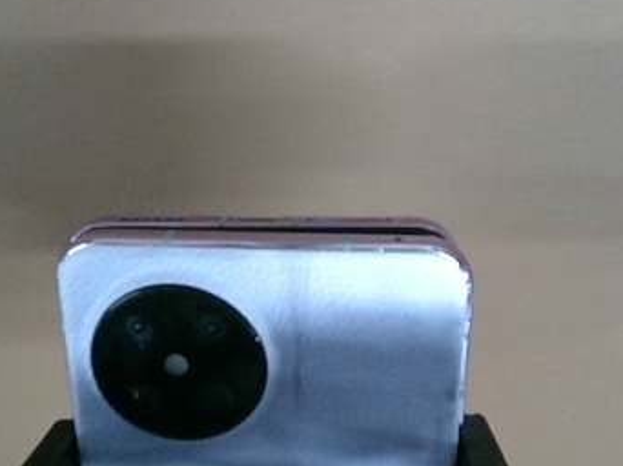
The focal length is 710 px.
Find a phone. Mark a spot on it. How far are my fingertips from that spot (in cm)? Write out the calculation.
Where the fingertips would meet: at (271, 436), depth: about 16.4 cm
Phone: at (270, 366), depth: about 12.4 cm
Forward = object depth - fingertip depth = 12.4 - 16.4 = -4.0 cm
Right of the fingertips: about 0.3 cm
Down from the fingertips: about -2.7 cm
Straight-line distance = sqrt(forward^2 + right^2 + down^2) = sqrt((-4.0)^2 + 0.3^2 + (-2.7)^2) = 4.8 cm
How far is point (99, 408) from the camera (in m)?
0.129
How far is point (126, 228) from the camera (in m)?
0.128
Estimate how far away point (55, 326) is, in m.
0.317
